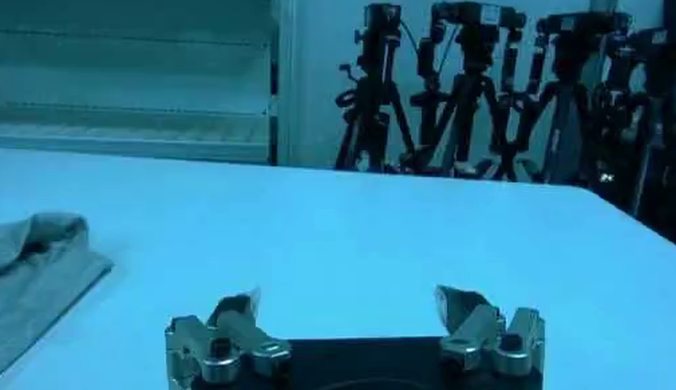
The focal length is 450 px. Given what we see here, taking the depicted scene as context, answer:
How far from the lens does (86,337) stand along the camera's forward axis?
0.288 meters

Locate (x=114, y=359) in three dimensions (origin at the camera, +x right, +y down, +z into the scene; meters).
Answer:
(-0.138, 0.101, 0.269)

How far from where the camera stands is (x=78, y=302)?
325mm

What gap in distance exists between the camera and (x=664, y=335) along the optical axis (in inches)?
13.60

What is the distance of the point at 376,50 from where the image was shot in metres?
0.961

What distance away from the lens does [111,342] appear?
28.4 cm

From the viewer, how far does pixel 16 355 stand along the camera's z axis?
0.853 ft

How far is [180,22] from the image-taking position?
1.239m

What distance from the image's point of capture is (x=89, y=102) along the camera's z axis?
4.223ft

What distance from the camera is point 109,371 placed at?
0.850 ft
